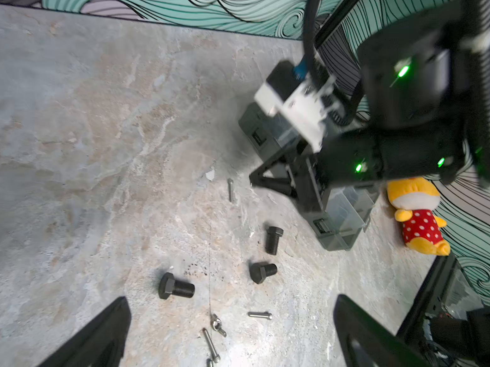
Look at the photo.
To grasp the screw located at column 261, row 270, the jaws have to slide right.
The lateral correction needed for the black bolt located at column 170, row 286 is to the left.
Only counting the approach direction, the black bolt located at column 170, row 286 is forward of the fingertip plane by eleven centimetres.
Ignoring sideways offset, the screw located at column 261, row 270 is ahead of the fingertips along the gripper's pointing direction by fifteen centimetres.
